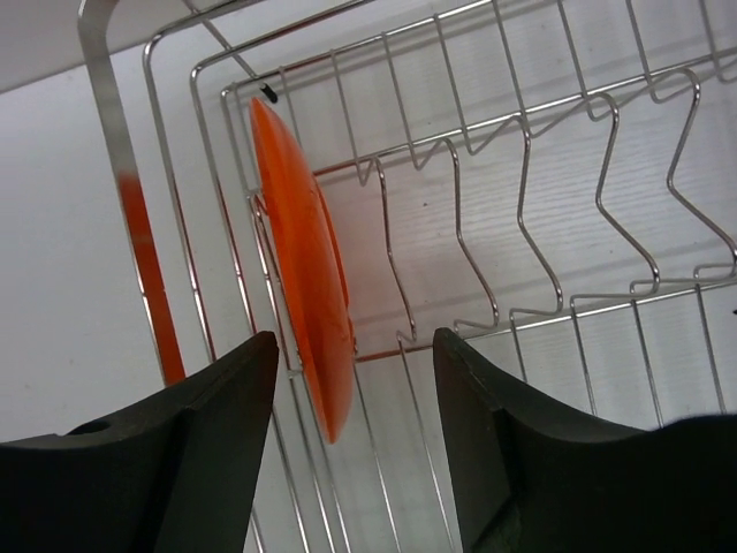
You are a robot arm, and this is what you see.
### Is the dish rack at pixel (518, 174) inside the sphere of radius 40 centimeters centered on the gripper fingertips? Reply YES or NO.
YES

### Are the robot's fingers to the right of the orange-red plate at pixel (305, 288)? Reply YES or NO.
YES

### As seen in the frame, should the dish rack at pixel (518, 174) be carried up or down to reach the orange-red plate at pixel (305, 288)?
Down

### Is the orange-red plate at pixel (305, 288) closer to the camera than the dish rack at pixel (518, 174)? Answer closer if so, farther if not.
Closer

